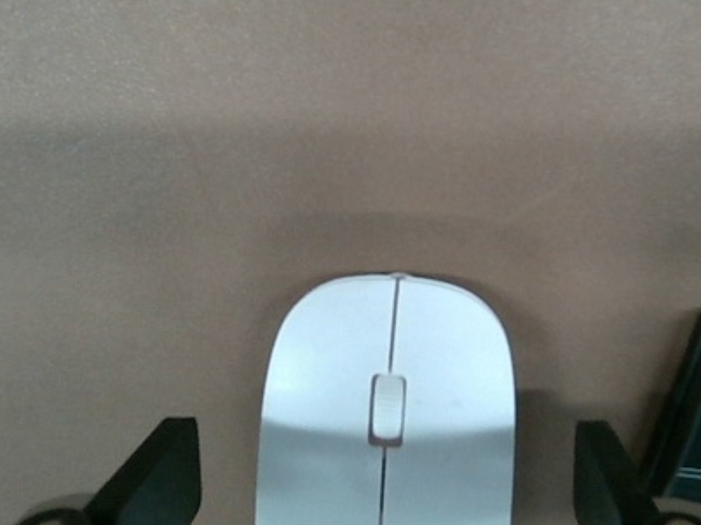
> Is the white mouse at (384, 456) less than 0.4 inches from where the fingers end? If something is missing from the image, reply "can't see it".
No
